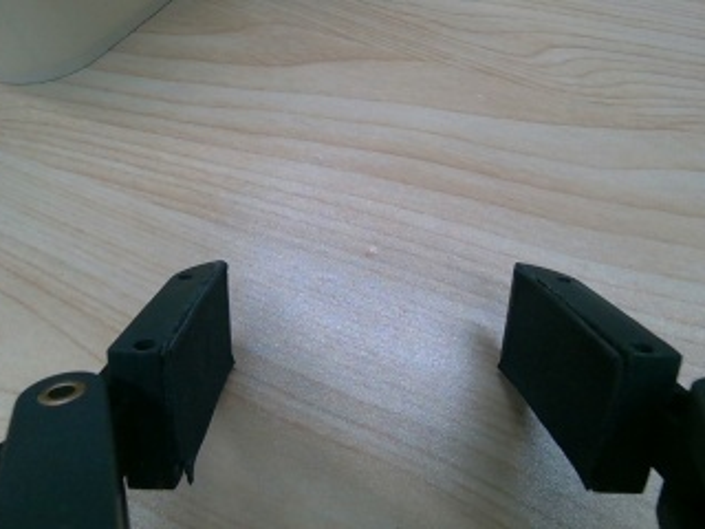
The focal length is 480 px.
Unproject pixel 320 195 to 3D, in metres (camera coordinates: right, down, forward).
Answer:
(-0.009, -0.018, 0.127)

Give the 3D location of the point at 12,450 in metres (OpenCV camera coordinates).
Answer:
(-0.036, 0.020, 0.048)

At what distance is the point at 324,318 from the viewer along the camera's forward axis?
110mm

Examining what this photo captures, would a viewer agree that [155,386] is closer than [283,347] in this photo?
Yes

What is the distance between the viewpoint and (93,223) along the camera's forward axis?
119 millimetres

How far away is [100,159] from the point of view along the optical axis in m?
0.130

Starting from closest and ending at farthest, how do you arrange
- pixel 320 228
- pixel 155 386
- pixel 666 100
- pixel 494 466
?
pixel 155 386 < pixel 494 466 < pixel 320 228 < pixel 666 100

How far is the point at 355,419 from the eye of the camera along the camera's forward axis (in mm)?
99

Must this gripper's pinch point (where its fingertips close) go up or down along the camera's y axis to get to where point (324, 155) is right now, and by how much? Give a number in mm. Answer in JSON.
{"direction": "up", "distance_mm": 37}

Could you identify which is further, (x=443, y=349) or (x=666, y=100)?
(x=666, y=100)

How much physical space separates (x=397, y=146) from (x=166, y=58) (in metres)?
0.082

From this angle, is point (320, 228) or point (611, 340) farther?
point (320, 228)

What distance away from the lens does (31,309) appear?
0.107 metres

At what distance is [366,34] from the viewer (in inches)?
6.40

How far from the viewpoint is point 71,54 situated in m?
0.142

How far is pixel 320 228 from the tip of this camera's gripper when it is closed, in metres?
0.021

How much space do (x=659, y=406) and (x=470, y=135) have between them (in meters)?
0.095

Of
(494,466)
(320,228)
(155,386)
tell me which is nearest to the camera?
(155,386)

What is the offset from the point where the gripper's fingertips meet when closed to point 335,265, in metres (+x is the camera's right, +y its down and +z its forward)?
(-0.007, -0.006, 0.004)

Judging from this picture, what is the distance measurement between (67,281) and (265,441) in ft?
0.202

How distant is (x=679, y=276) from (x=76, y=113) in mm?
170

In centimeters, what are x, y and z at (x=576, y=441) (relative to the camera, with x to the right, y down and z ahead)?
(3.2, 2.6, 7.1)

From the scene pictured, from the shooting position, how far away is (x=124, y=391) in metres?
0.061

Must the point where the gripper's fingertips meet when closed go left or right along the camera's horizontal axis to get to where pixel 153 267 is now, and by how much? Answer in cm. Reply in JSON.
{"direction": "left", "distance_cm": 5.1}

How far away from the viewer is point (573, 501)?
94mm

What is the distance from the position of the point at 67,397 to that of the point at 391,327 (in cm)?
6.8

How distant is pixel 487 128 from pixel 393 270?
57 millimetres
